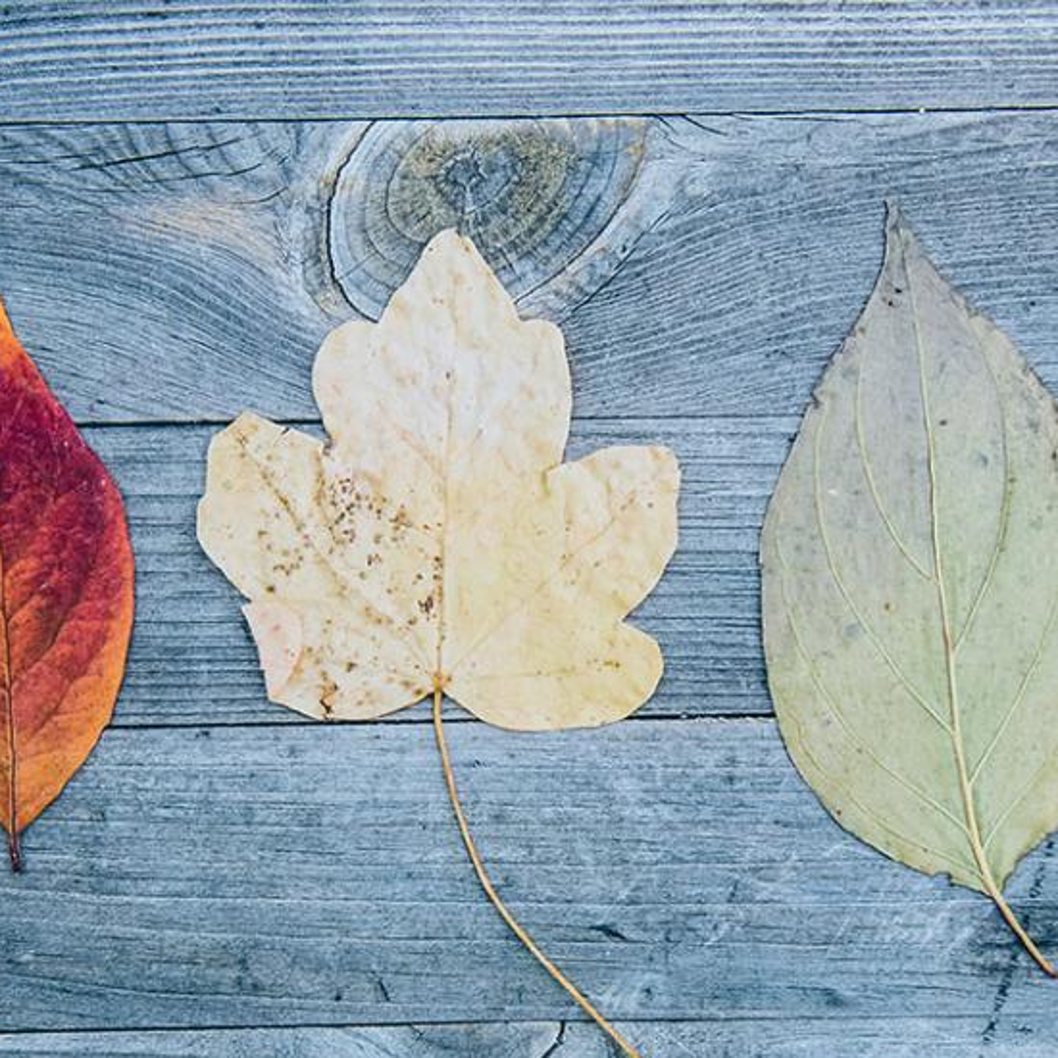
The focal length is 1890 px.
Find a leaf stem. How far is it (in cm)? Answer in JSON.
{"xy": [522, 932], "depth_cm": 26.8}
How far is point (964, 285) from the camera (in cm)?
27.3
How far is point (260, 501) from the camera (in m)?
0.267
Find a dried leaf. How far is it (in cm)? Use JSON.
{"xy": [447, 528], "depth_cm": 26.4}
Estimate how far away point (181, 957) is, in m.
0.270
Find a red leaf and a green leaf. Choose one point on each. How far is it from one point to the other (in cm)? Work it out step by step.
Red leaf: at (4, 581), depth ≈ 26.4 cm
Green leaf: at (941, 591), depth ≈ 26.4 cm
Gap across the image ≈ 13.1 cm
Depth gap = 26.4 - 26.4 = 0.0 cm
Straight-line distance = sqrt(gap across the image^2 + depth gap^2) = sqrt(13.1^2 + 0.0^2) = 13.1 cm
